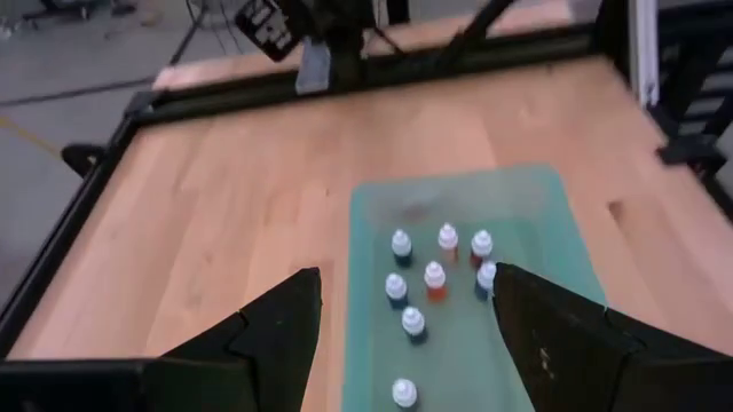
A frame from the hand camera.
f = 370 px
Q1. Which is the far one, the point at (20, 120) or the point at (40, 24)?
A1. point at (40, 24)

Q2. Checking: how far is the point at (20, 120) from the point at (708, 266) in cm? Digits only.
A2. 352.0

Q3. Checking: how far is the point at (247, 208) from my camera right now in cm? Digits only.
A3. 45.6

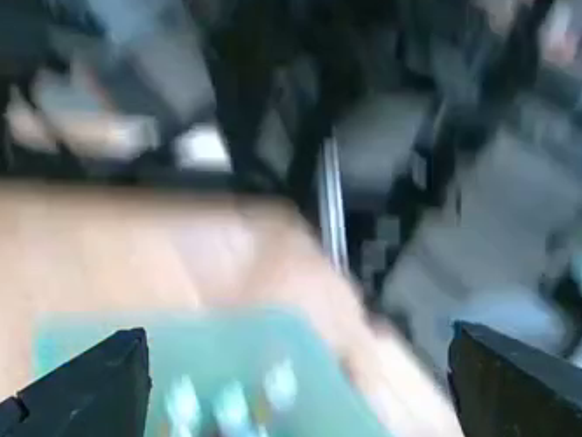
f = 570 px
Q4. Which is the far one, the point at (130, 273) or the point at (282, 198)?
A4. point at (282, 198)

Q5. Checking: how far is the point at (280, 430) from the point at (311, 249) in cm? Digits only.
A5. 28.0

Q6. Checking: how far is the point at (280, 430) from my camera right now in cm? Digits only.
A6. 39.6

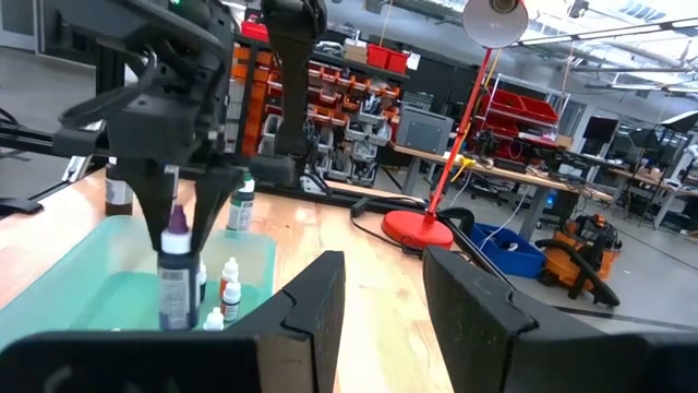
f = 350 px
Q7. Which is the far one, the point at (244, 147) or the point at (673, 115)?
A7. point at (673, 115)

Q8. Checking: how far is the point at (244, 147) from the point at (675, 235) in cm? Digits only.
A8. 609.4

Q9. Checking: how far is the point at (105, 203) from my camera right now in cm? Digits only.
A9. 49.8

